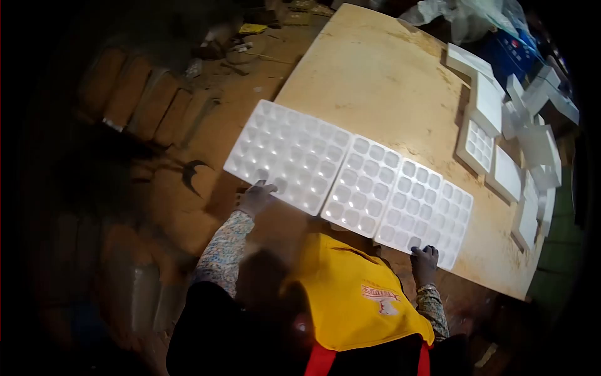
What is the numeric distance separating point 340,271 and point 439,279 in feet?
5.26

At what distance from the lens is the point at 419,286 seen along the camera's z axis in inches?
16.31

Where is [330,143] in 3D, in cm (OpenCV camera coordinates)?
(11.7, -12.7, 61.9)

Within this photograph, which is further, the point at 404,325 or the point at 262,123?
the point at 262,123

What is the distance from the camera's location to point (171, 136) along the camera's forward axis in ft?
4.66

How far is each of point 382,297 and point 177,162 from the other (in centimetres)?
170.4

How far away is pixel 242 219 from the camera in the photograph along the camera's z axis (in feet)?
1.55

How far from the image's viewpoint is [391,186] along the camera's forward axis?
1.845ft

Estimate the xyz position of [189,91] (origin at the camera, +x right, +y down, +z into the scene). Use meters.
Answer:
(-0.877, -0.763, 1.304)

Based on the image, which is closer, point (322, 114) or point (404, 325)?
point (404, 325)

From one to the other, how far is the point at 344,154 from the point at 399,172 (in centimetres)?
19.3

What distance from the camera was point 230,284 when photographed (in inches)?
13.20

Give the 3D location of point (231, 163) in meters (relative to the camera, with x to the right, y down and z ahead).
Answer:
(-0.228, -0.069, 0.672)

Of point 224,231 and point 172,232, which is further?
point 172,232

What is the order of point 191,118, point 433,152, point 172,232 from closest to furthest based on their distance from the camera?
point 433,152
point 172,232
point 191,118

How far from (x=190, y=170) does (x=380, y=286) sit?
1592mm

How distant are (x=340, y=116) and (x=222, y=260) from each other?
0.64m

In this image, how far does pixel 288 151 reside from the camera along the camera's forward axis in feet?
2.18

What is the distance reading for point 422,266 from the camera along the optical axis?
44.8cm

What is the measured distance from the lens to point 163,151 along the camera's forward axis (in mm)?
1444

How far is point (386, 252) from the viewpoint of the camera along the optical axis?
1.18 m

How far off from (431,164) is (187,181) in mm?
1670

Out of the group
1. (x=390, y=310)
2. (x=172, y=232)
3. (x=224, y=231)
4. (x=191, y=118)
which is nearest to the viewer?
(x=390, y=310)
